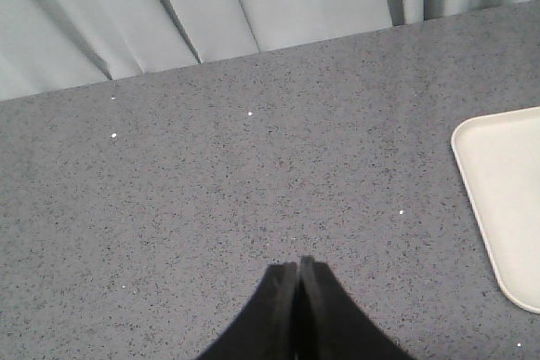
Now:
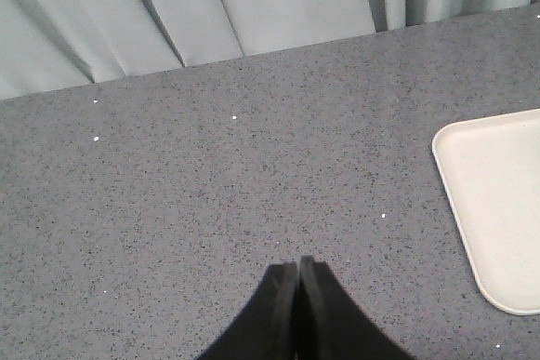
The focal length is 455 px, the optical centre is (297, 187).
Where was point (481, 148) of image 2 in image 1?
[502, 143]
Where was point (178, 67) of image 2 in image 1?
[194, 63]
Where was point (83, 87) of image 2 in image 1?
[100, 84]
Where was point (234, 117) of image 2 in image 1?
[250, 113]
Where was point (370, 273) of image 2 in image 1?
[388, 271]
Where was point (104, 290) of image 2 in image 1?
[123, 285]
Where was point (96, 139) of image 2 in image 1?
[113, 135]
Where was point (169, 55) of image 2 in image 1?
[185, 51]
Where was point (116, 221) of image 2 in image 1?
[134, 217]
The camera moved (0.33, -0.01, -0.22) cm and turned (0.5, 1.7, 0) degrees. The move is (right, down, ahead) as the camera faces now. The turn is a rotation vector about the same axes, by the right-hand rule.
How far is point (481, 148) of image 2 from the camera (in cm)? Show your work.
Same point in image 1: (502, 143)
Lens distortion: small
Without the rotation = (502, 143) rotated by (-0.5, -1.7, 0) degrees = (486, 148)
Parallax in x = 486 - 481 = 5 px, too small to triangulate
Estimated depth: about 49.4 cm
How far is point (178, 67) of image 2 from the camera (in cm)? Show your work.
Same point in image 1: (194, 63)
Lens distortion: small
Without the rotation = (194, 63) rotated by (-0.5, -1.7, 0) degrees = (180, 66)
Parallax in x = 180 - 178 = 2 px, too small to triangulate
Estimated depth: about 66.8 cm
